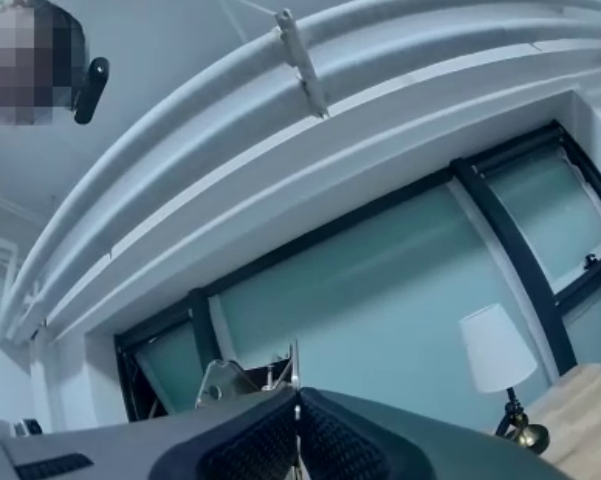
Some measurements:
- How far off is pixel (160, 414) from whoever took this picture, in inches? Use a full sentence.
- From the viewpoint of this photo, pixel (160, 414) is 53 inches away.
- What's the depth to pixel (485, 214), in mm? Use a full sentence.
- Looking through the camera, pixel (485, 214) is about 993 millimeters away.
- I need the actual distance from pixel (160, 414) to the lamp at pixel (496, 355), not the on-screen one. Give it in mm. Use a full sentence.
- Between pixel (160, 414) and the lamp at pixel (496, 355), the distance is 2101 millimeters.
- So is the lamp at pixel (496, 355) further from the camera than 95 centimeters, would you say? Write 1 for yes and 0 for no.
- 0
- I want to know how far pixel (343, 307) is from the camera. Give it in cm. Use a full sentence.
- The depth of pixel (343, 307) is 112 centimeters.
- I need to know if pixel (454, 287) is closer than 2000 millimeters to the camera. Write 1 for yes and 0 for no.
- 1
